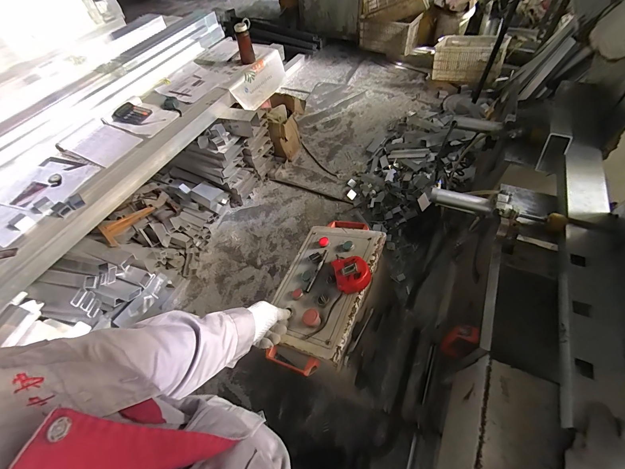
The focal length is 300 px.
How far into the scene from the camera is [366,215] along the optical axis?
180.2cm

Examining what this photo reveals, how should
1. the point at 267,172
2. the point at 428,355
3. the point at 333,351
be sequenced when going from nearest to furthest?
the point at 333,351
the point at 428,355
the point at 267,172

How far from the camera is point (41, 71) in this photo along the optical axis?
1.719 metres

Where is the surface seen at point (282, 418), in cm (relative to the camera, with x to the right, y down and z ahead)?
(-12.7, 78.4, 126.0)

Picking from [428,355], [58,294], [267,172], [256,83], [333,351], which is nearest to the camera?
[333,351]

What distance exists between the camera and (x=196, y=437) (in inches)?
9.60

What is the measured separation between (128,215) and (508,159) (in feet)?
5.561

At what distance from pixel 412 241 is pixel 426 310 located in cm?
44.4

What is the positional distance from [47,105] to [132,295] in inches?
42.00

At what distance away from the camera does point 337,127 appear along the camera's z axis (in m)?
2.297

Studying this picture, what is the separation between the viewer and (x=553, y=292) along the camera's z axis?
0.613m

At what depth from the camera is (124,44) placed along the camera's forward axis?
6.294 ft

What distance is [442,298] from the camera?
1340 millimetres

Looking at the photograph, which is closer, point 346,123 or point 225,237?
point 225,237

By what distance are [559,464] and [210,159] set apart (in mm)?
1637

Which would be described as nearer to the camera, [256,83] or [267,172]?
[256,83]

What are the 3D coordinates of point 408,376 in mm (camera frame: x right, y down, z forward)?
(304, 450, 939)

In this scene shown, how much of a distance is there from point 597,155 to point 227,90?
1.534 metres

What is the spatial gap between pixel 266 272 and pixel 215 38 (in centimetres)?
164.8

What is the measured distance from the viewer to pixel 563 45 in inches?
70.66

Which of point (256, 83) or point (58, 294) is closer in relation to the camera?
point (58, 294)

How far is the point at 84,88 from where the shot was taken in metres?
1.527

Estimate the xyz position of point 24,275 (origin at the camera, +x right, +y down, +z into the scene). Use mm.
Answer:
(-967, 137, 990)
